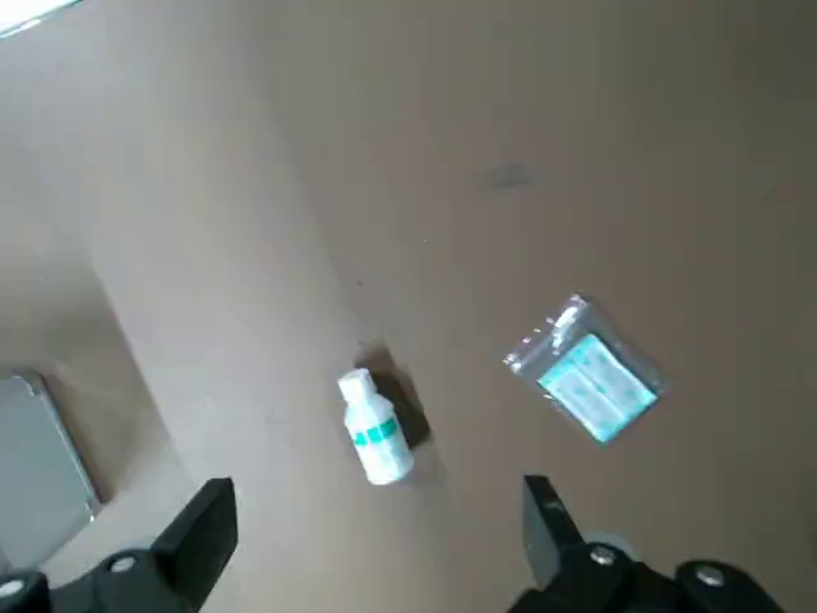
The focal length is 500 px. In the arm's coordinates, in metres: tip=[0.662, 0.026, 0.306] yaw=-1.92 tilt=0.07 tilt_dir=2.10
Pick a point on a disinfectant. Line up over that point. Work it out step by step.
Disinfectant: pixel (373, 428)
Where the gripper would land: (416, 313)
Offset right in the picture ≈ -0.037 m
Offset up in the picture ≈ -0.095 m
Picture right, in the arm's axes = (cos(yaw), sin(yaw)) = (cos(-1.92), sin(-1.92)) = (-0.342, -0.940)
Picture up, in the arm's axes = (-sin(yaw), cos(yaw)) = (0.940, -0.342)
Move = offset right × picture right + offset up × picture up = -0.037 × (-0.342, -0.940) + (-0.095) × (0.940, -0.342) = (-0.077, 0.067) m
Target = tip + move = (0.662, 0.026) + (-0.077, 0.067) = (0.585, 0.093) m
Length of the move = √((-0.077)² + 0.067²) = 0.102 m
Lined up before the move (within 0.02 m)? 0.102 ≥ 0.02, so no
